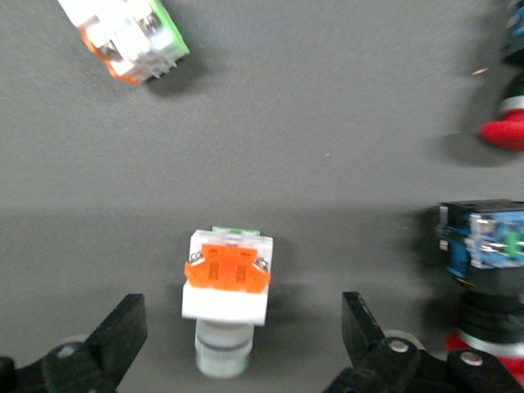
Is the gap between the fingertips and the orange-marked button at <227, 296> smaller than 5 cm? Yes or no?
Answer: yes
